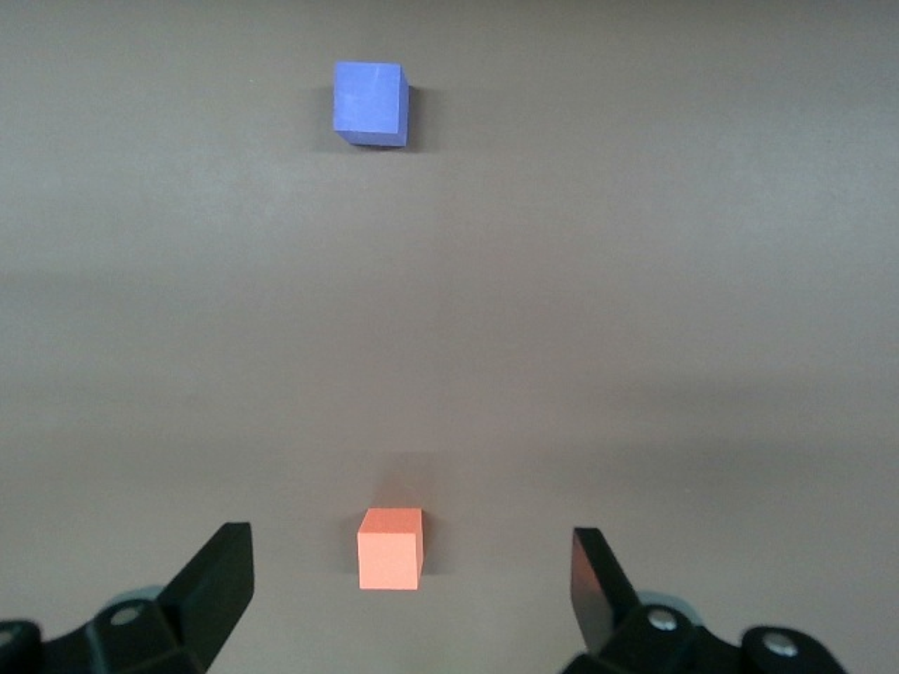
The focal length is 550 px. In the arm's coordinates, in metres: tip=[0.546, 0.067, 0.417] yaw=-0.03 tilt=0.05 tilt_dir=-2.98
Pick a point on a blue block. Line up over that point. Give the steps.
Blue block: at (370, 90)
Where the gripper would land: (458, 347)
Offset right in the image ≈ -0.073 m
Offset up in the image ≈ 0.240 m
Image right, in the arm's axes = (cos(yaw), sin(yaw)) = (cos(-0.03), sin(-0.03)) = (1.000, -0.030)
Image up, in the arm's axes = (-sin(yaw), cos(yaw)) = (0.030, 1.000)
Move = offset right × image right + offset up × image up = -0.073 × (1.000, -0.030) + 0.240 × (0.030, 1.000) = (-0.066, 0.242) m
Target = tip + move = (0.546, 0.067) + (-0.066, 0.242) = (0.480, 0.309) m
Length of the move = √((-0.066)² + 0.242²) = 0.251 m
Already lined up (within 0.02 m)? 0.251 ≥ 0.02, so no
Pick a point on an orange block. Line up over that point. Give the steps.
Orange block: at (391, 541)
Where the gripper would land: (458, 347)
Offset right in the image ≈ -0.068 m
Offset up in the image ≈ -0.192 m
Image right, in the arm's axes = (cos(yaw), sin(yaw)) = (cos(-0.03), sin(-0.03)) = (1.000, -0.030)
Image up, in the arm's axes = (-sin(yaw), cos(yaw)) = (0.030, 1.000)
Move = offset right × image right + offset up × image up = -0.068 × (1.000, -0.030) + (-0.192) × (0.030, 1.000) = (-0.074, -0.190) m
Target = tip + move = (0.546, 0.067) + (-0.074, -0.190) = (0.472, -0.123) m
Length of the move = √((-0.074)² + (-0.190)²) = 0.204 m
Already lined up (within 0.02 m)? 0.204 ≥ 0.02, so no
